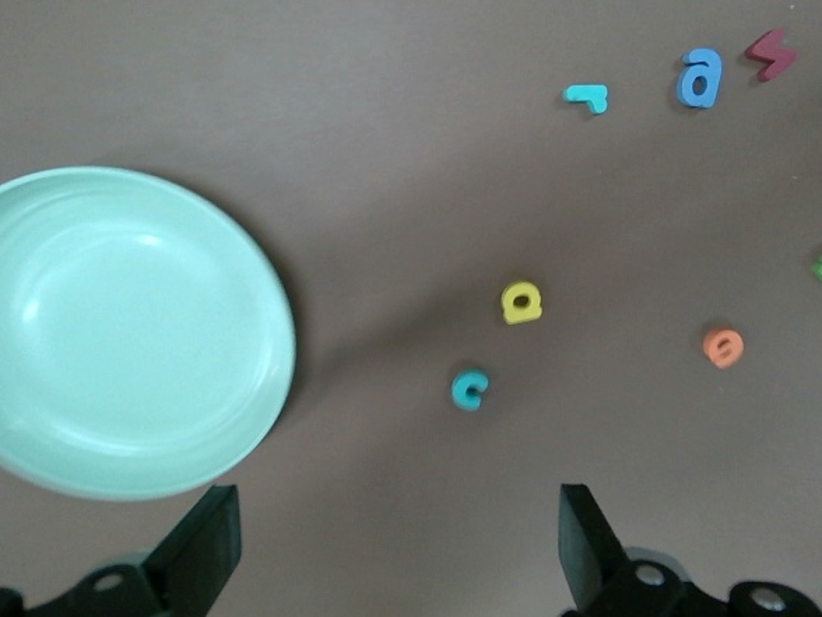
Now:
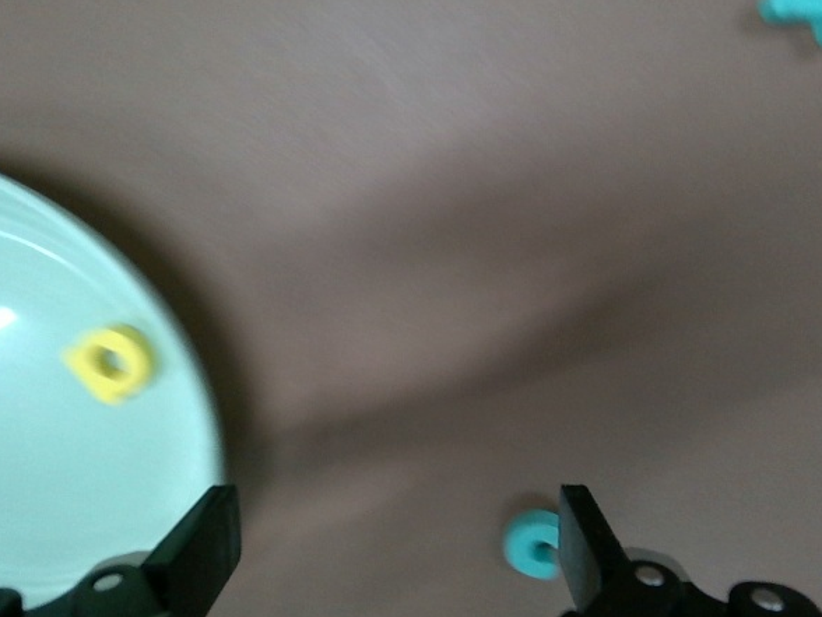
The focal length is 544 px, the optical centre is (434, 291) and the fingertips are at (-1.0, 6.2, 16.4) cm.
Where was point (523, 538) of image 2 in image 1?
[462, 386]
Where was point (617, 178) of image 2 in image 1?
[501, 180]
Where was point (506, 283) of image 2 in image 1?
[450, 244]
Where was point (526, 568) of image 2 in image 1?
[462, 404]
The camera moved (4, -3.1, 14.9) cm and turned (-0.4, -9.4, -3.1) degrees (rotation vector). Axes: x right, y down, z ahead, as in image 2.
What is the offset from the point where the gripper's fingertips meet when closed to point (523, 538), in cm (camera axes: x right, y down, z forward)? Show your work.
In image 1: (462, 386)
Lens distortion: small
Corrected for the turn = (462, 386) rotated by (0.4, 9.4, 3.1) degrees = (548, 388)
Shift in y = 388 - 538 = -150 px
Pixels from centre = 388 - 291 = 97 px
Depth = (focal length · move down - pixels from centre · move ahead) / shift = (544 · (-3.1) - 97 · 14.9) / (-150) = (-1686.4 - 1445.3) / (-150) = -3131.7 / (-150) = 20.9 cm
Right of the camera = (x - centre x) · depth / focal length = (523 - 434) · 20.9 / 544 = 3.4 cm
Down from the camera = (y - centre y) · depth / focal length = (538 - 291) · 20.9 / 544 = 9.5 cm
From the fingertips = (right, down, depth) - fingertips = (3.4, 9.5, 20.9) - (-1.0, 6.2, 16.4) = (4.4, 3.3, 4.5) cm
Between the fingers? no
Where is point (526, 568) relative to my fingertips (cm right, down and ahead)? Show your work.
In image 1: (462, 404)
Lens distortion: small
Corrected for the turn = (462, 404) rotated by (0.4, 9.4, 3.1) degrees = (547, 406)
Shift in y = 406 - 568 = -162 px
Pixels from centre = 406 - 291 = 115 px
Depth = (focal length · move down - pixels from centre · move ahead) / shift = (544 · (-3.1) - 115 · 14.9) / (-162) = (-1686.4 - 1713.5) / (-162) = -3399.9 / (-162) = 21.0 cm
Right of the camera = (x - centre x) · depth / focal length = (526 - 434) · 21.0 / 544 = 3.6 cm
Down from the camera = (y - centre y) · depth / focal length = (568 - 291) · 21.0 / 544 = 10.7 cm
From the fingertips = (right, down, depth) - fingertips = (3.6, 10.7, 21.0) - (-1.0, 6.2, 16.4) = (4.6, 4.5, 4.6) cm
Between the fingers? no
